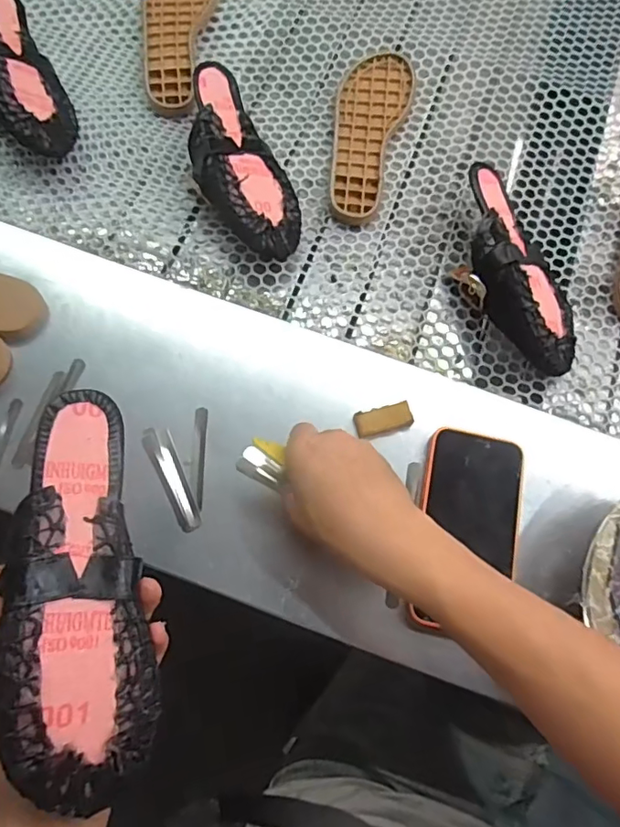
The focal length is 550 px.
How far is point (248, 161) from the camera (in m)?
0.524
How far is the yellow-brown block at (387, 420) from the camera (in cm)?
48.3
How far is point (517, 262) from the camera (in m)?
0.506
